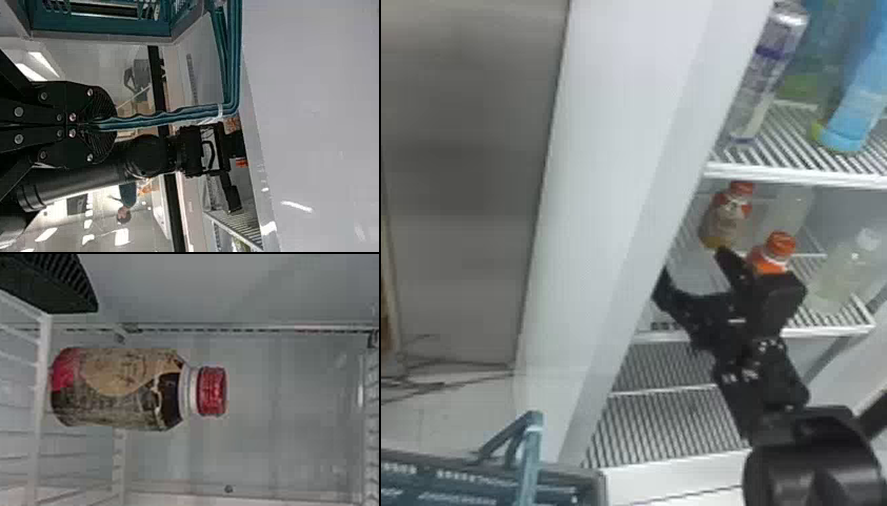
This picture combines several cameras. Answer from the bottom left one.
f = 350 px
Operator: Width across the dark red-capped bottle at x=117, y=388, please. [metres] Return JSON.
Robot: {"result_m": 0.059}
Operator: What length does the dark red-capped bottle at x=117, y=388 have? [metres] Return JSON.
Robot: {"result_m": 0.129}
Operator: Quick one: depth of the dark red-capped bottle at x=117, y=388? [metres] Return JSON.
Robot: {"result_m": 0.248}
